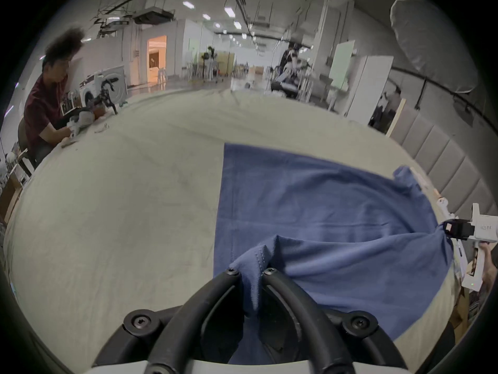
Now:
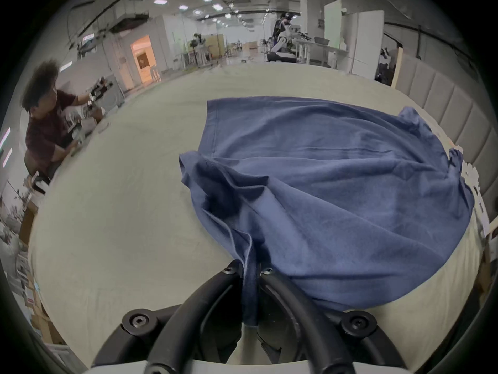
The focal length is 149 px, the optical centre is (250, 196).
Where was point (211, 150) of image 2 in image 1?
[232, 215]
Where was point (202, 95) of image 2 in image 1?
[214, 127]
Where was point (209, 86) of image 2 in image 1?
[220, 117]
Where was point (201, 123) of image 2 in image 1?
[214, 170]
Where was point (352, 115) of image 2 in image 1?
[358, 186]
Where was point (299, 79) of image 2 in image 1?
[308, 127]
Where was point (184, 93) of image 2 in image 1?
[194, 118]
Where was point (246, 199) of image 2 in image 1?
hidden
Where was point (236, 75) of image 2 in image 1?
[247, 109]
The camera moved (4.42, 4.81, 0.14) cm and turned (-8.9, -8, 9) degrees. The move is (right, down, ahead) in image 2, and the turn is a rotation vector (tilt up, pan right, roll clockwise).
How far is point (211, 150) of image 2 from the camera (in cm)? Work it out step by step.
Same point in image 1: (232, 215)
Lens distortion: small
Without the rotation = (232, 215) rotated by (8.9, 8, -9) degrees = (254, 193)
Disparity in x = 254 - 211 = 43 px
Pixels from centre = 254 - 250 = 4 px
Depth = (focal length · move right - pixels from centre · move ahead) / disparity = (149 · 4.42 - 4 · 0.14) / 43 = (658.58 - 0.56) / 43 = 658.02 / 43 = 15.3 cm
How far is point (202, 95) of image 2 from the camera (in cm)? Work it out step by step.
Same point in image 1: (214, 127)
Lens distortion: too large to triangulate
Depth by eye ≈ 28.2 cm
